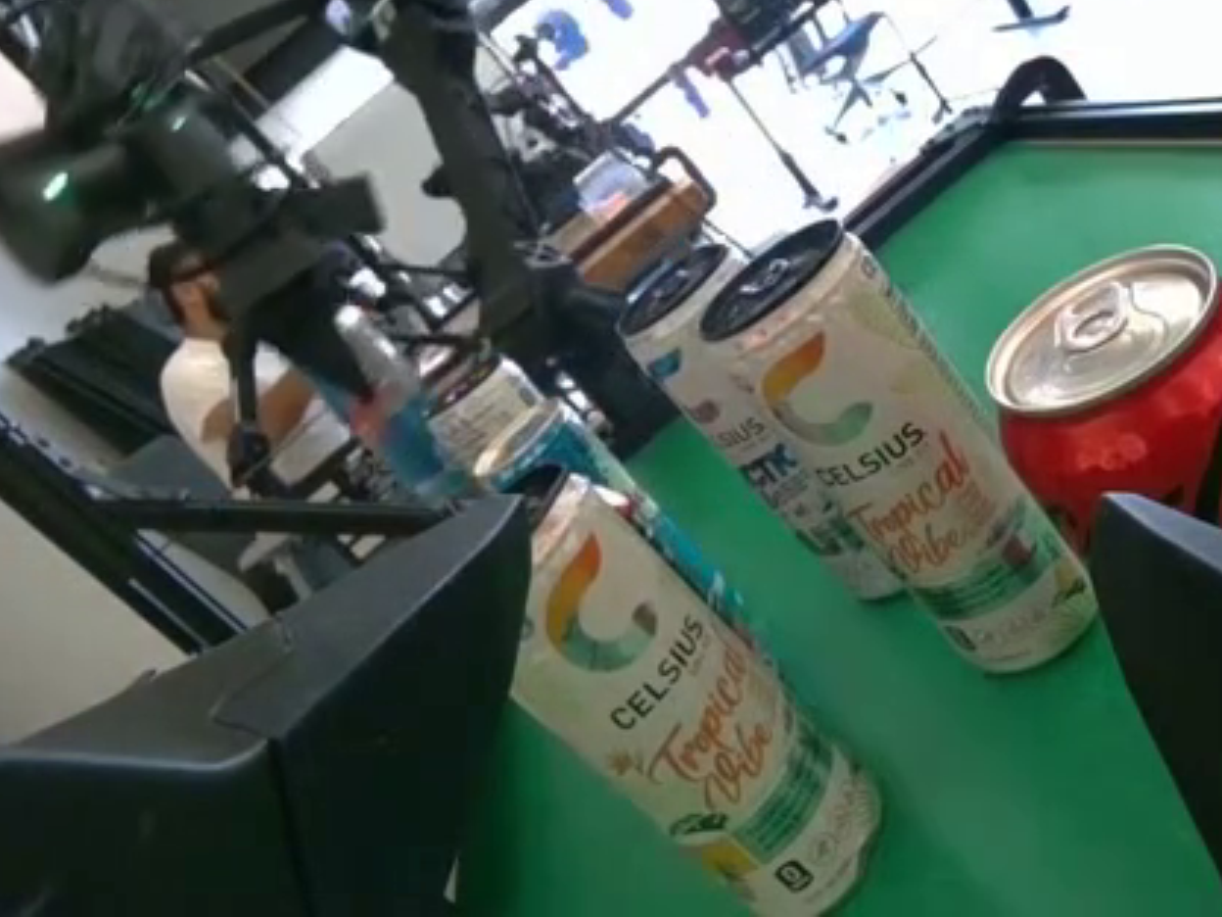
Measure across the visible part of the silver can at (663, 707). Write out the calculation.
Real size ≈ 5.6 cm
Edges: (596, 769), (739, 638)
Size in pixels = √((739 − 596)² + (769 − 638)²) = 194 px
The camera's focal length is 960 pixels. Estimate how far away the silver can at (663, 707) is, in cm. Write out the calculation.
Distance from the camera = focal length × real size / size in pixels = 960 × 5.6 / 194 = 27.7 cm
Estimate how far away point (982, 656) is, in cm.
32.9
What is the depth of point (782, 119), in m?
3.524
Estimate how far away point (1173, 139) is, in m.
0.579
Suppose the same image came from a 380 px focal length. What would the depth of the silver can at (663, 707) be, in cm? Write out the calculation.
Distance from the camera = focal length × real size / size in pixels = 380 × 5.6 / 194 = 11.0 cm
